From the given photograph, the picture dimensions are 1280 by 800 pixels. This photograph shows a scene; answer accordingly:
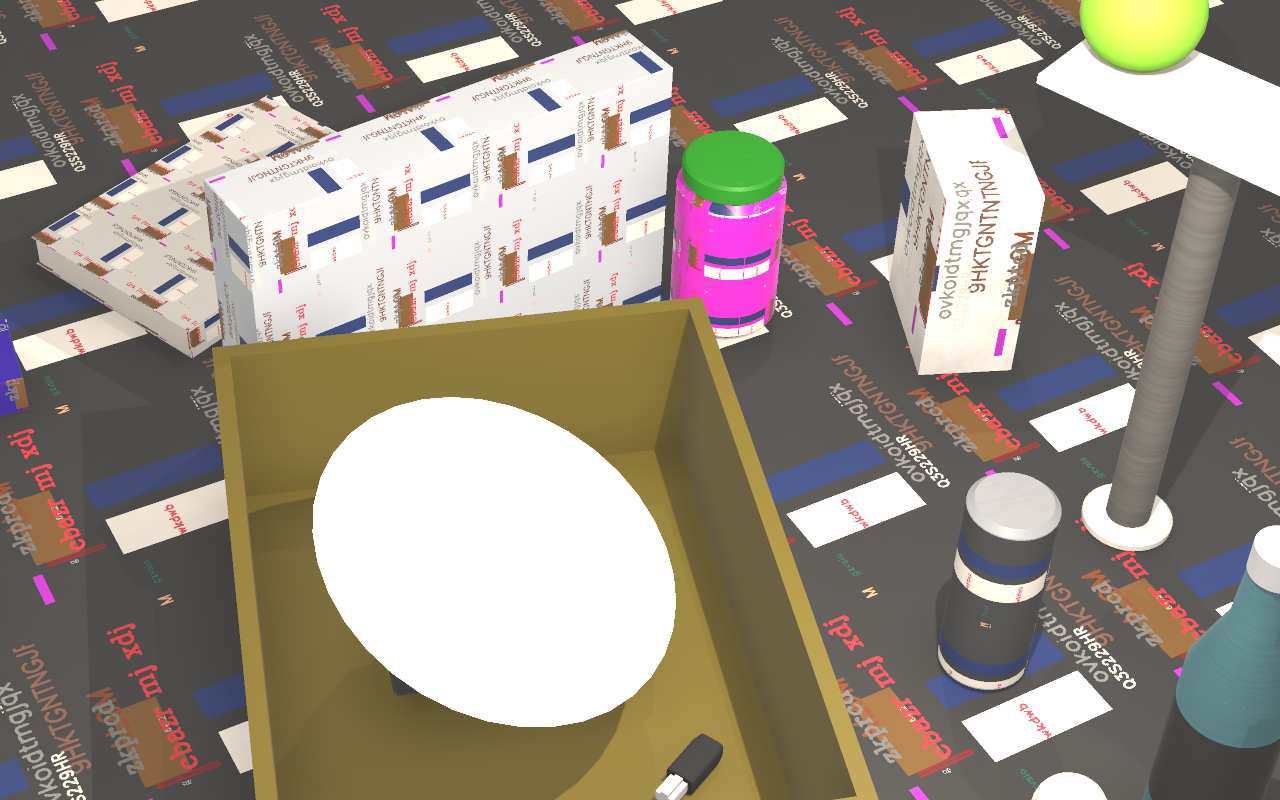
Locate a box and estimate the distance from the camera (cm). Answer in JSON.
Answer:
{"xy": [965, 240], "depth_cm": 143.6}

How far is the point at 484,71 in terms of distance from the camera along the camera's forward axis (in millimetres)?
1766

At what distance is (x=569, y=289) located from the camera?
4.883 ft

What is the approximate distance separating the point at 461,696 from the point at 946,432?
0.463 m

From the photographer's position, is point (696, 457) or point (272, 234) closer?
point (272, 234)

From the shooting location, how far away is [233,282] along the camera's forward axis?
1340mm

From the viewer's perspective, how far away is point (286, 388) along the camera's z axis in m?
1.345

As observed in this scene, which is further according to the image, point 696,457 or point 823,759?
point 696,457

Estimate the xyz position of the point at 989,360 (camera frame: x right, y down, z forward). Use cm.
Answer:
(23.8, -2.7, 151.0)

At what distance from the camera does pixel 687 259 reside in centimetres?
149.7

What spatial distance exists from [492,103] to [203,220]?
29.2cm

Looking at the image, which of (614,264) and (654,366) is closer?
(654,366)

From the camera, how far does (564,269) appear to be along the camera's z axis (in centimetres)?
147.3

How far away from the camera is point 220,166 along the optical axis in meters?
1.620

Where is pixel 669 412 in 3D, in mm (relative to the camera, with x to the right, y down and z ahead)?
(19, 8, 1424)

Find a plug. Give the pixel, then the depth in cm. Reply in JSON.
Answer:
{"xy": [690, 768], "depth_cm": 123.4}

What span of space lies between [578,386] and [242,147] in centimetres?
39.6

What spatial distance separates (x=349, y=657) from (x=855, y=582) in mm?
312

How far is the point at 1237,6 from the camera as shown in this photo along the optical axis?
1880 millimetres
